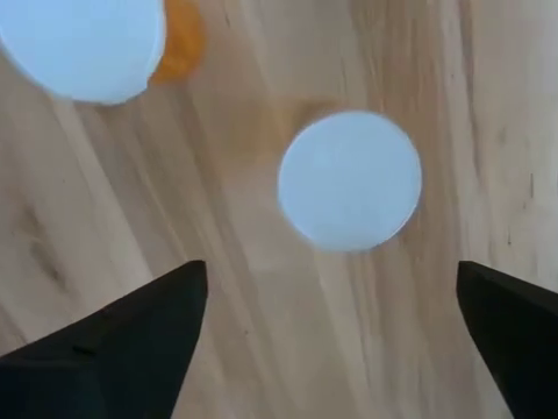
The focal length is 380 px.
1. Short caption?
White-capped orange bottles seen from above
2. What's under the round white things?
A wood-grain surface
3. Need depth of the spot at pixel (363, 150) from the camera. Answer in cm. Just the number.
11.0
4. Depth check: which is nearer the camera, the round white cap seen at (350, 180) or the spot at pixel (238, 303)?
round white cap seen at (350, 180)
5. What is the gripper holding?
The gripper is open and isn't holding anything.
6. Estimate the camera's range to the spot at pixel (428, 47). Answer in cm. Just the number.
15.8
7. How far is the spot at pixel (387, 376) from me, looking through this camera? Answer in cm. Just the number.
22.1
